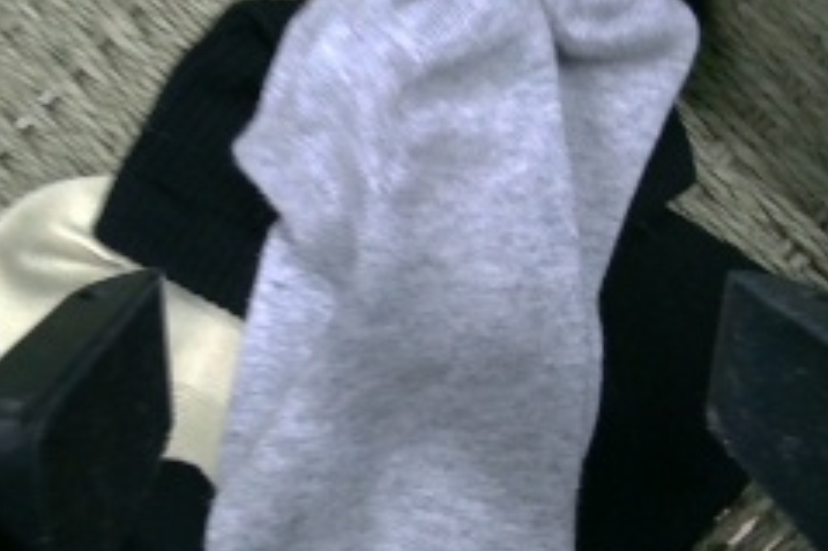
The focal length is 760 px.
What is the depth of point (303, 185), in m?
0.14
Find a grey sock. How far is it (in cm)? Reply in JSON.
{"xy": [445, 143], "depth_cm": 13.1}
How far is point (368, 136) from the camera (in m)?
0.13
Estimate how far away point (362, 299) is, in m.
0.14
